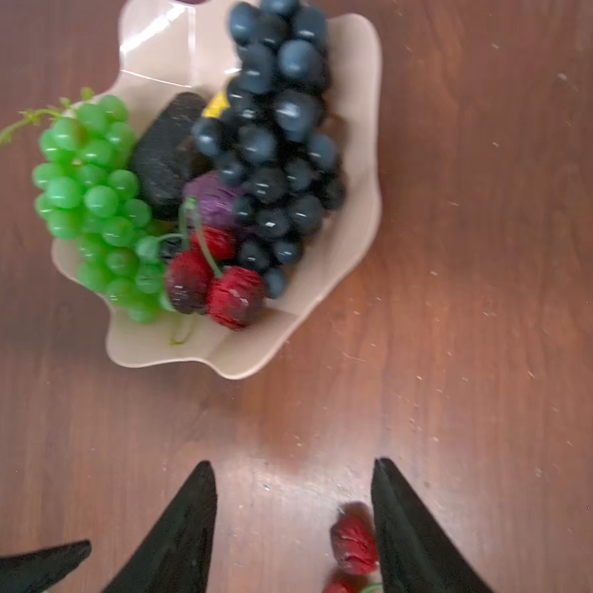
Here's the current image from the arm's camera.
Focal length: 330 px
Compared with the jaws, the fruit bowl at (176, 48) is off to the left.
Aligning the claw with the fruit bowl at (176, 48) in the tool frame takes 8.4 cm left and 12.7 cm up.
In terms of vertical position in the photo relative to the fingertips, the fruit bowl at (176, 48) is further up.
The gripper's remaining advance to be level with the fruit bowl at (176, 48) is 23.8 cm.
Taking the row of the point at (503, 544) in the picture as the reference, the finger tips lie above it.
